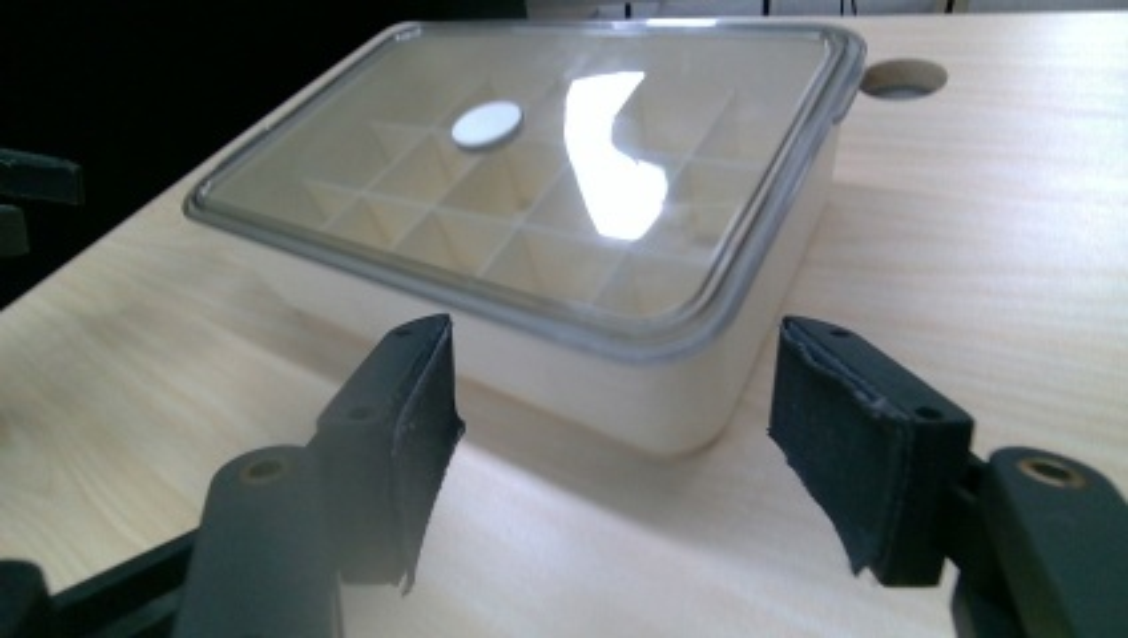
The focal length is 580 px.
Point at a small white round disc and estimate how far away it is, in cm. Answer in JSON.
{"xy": [488, 123], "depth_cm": 27.5}
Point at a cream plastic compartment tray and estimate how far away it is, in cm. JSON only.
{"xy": [599, 232], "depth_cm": 25.6}
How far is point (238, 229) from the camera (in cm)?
27.2
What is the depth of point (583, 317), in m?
0.18
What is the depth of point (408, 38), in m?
0.39
